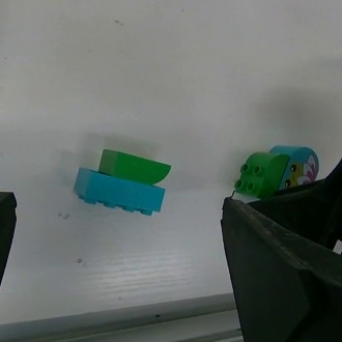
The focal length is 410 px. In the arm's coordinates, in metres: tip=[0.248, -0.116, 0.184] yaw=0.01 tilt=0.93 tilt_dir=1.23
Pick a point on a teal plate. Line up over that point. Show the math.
Teal plate: at (123, 184)
Where the gripper would land: (30, 173)
Error right in the image ≈ 0.063 m
Error up in the image ≈ -0.008 m
Image right, in the arm's axes = (cos(yaw), sin(yaw)) = (cos(0.01), sin(0.01)) = (1.000, 0.010)
Image up, in the arm's axes = (-sin(yaw), cos(yaw)) = (-0.010, 1.000)
Move = error right × image right + error up × image up = 0.063 × (1.000, 0.010) + (-0.008) × (-0.010, 1.000) = (0.063, -0.007) m
Goal = tip + move = (0.248, -0.116) + (0.063, -0.007) = (0.311, -0.123) m
Distance to move = √(0.063² + (-0.007)²) = 0.063 m
Already lined up (within 0.02 m)? 0.063 ≥ 0.02, so no
